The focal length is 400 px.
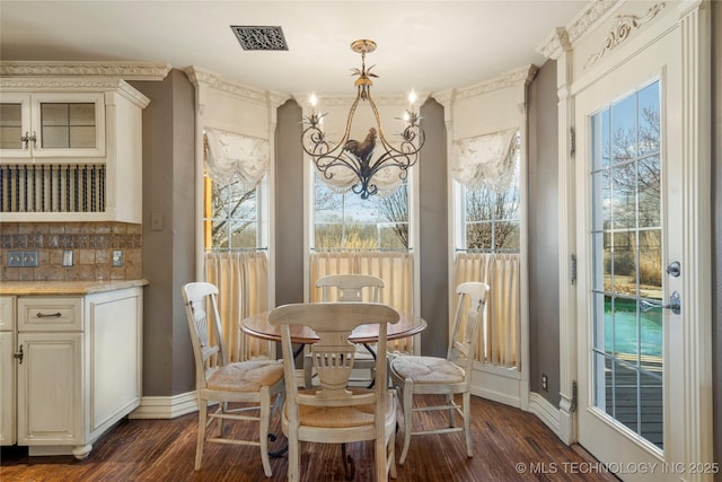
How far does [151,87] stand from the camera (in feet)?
9.93

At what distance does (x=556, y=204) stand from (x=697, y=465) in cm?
158

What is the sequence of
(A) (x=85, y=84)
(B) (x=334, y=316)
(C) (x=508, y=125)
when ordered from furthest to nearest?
(C) (x=508, y=125) → (A) (x=85, y=84) → (B) (x=334, y=316)

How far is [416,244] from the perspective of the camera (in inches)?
139

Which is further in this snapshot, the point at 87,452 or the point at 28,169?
the point at 28,169

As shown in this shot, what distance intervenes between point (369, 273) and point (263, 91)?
1.82 m

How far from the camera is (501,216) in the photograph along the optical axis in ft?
10.9

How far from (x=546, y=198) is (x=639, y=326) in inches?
44.6

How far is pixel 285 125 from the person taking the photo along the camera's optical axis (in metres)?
3.60

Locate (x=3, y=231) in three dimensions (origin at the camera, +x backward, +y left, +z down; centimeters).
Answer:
(-295, 261, -7)

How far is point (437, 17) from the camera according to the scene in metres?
2.36

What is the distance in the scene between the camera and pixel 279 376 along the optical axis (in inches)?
91.7

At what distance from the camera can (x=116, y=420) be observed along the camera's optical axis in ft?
8.71

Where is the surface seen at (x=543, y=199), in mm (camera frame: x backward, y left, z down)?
(-2906, -1311, -300)

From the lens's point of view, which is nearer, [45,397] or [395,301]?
[45,397]

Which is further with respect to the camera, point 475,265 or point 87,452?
point 475,265

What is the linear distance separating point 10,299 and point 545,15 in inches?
138

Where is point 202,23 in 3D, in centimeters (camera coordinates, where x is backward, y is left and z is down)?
(-244, 96, -132)

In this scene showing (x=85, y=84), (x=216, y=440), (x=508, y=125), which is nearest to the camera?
(x=216, y=440)

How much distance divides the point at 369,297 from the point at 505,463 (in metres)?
1.59

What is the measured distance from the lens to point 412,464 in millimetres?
2285

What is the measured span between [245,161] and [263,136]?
0.30 meters

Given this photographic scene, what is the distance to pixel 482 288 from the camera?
2.47 meters
